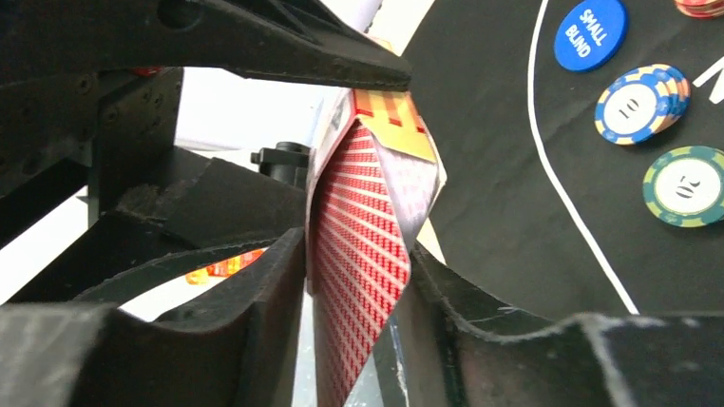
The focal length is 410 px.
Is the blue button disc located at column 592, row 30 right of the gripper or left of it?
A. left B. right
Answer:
B
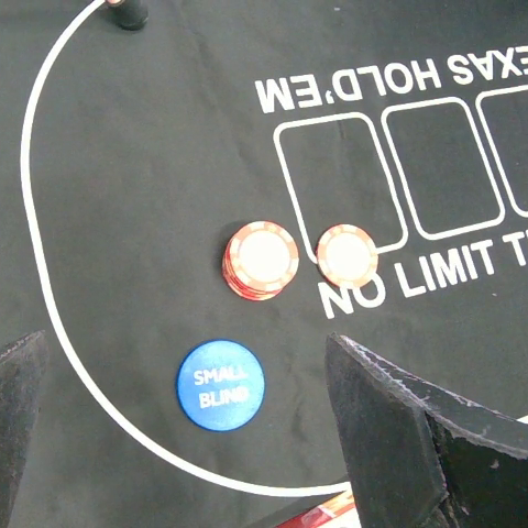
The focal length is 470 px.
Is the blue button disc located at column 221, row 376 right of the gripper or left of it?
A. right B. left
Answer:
A
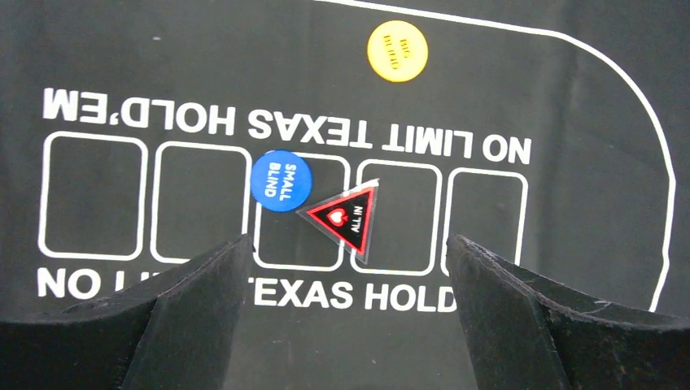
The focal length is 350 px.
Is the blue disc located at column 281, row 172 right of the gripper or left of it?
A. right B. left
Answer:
B
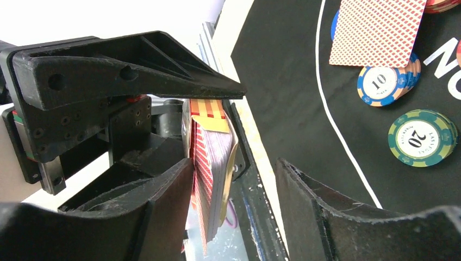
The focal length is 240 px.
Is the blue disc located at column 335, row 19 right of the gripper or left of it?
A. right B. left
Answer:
A
